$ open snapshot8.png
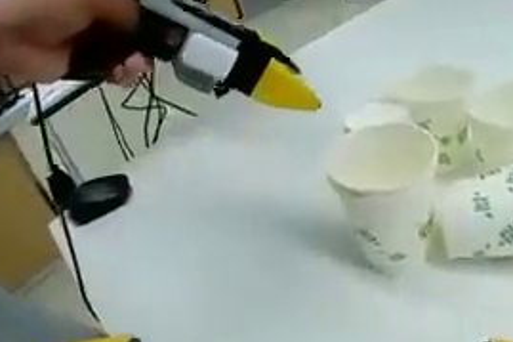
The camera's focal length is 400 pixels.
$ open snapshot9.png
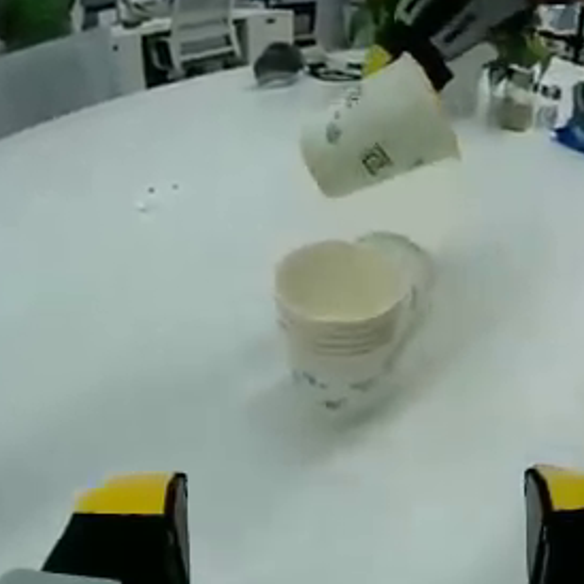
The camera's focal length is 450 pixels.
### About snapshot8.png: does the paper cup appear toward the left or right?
right

